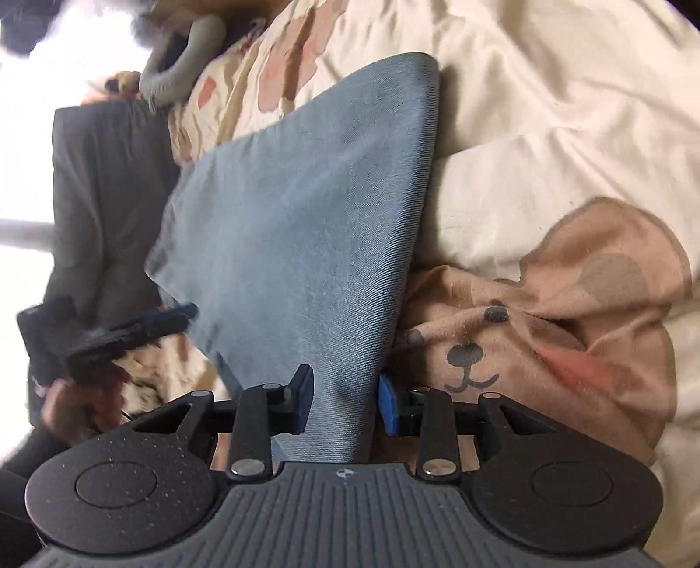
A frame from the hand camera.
Behind the surface at (604, 323), at a greater camera distance, sits the surface at (419, 278), by 7.0 cm.
Behind the surface at (585, 222), at a greater camera distance, sits the surface at (393, 184), by 6.2 cm.
Behind the surface at (527, 142), at a greater camera distance, sits the surface at (288, 147), by 15.1 cm.
The depth of the surface at (138, 130) is 66.9 cm.
Straight-line distance, the surface at (419, 278) to the surface at (393, 184): 5.2 cm.
